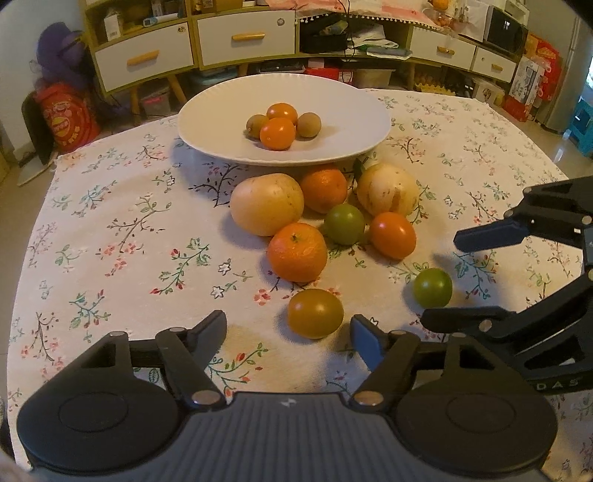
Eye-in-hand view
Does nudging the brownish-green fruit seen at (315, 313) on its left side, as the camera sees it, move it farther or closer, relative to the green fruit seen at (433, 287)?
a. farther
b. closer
b.
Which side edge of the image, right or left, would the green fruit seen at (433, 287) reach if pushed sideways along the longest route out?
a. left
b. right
a.
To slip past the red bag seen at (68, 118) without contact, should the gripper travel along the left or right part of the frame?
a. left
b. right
b.
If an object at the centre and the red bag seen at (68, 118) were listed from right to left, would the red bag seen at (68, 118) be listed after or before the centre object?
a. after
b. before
a.
